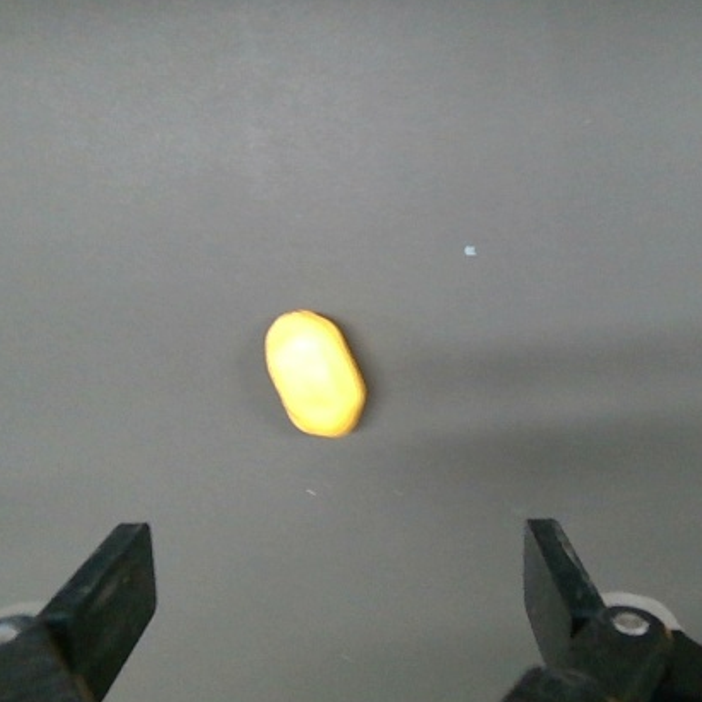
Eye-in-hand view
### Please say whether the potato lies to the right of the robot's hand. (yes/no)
no

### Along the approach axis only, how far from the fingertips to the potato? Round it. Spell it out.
twenty-eight centimetres

